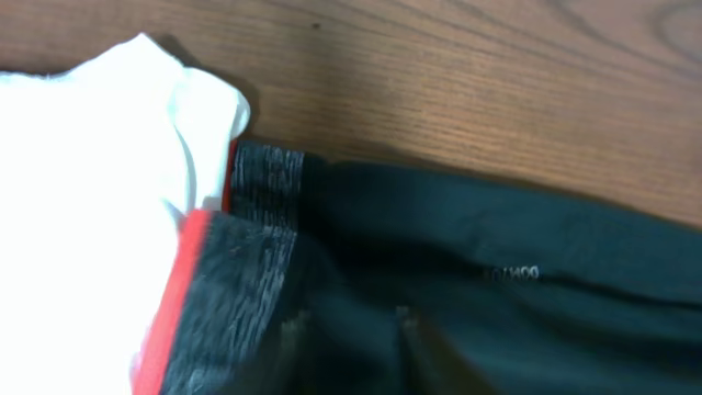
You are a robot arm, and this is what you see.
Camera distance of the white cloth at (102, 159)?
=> Roughly 14.0cm from the viewpoint.
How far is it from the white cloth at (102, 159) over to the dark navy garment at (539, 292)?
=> 24.6cm or so.
